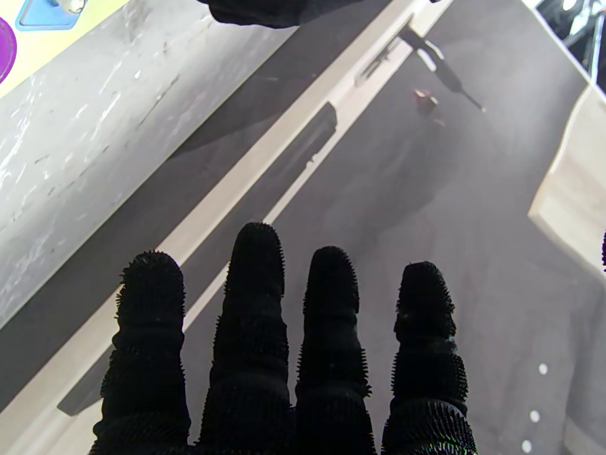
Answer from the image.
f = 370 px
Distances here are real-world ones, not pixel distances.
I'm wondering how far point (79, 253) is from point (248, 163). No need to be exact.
Roughly 26 centimetres.

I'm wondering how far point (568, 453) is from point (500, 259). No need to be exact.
Roughly 40 centimetres.

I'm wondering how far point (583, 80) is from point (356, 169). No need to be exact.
Roughly 82 centimetres.

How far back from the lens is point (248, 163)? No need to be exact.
It's 59 centimetres away.

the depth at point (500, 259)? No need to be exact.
74 centimetres, roughly.

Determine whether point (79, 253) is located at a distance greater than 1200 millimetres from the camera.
no

